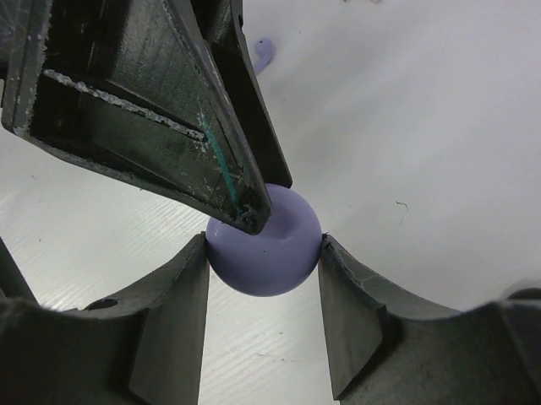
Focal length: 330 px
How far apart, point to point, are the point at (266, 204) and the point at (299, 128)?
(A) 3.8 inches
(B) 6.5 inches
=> (B)
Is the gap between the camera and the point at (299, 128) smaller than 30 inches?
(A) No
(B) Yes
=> (B)
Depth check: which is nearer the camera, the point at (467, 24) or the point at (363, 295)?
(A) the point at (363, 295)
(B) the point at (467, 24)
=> (A)
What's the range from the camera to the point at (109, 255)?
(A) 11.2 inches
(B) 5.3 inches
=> (A)
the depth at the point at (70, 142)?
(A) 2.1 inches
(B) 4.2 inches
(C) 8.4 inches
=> (B)
